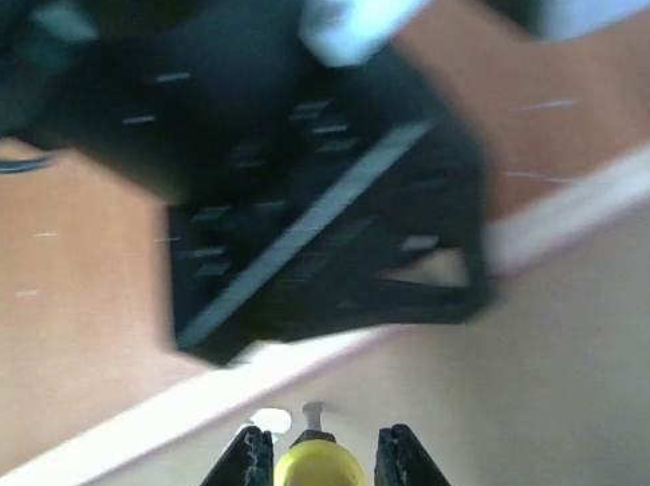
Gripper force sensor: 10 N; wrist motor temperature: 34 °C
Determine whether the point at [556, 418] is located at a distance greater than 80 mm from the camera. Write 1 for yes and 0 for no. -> 1
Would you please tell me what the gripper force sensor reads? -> It reads 10 N.
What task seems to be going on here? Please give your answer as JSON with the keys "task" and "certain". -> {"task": "grasping or moving a rounded yellow object", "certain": false}
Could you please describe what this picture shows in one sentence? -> A blurry, tilted view shows a large black object with an opening in it in front of a brown wood-like surface with a pale edge, while dark gripper fingers sit around a rounded yellow object at the bottom.
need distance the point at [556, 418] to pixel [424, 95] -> 132 mm
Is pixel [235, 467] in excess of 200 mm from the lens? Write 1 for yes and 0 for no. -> 0
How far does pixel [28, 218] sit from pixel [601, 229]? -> 235 mm
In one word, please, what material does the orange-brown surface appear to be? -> Wood
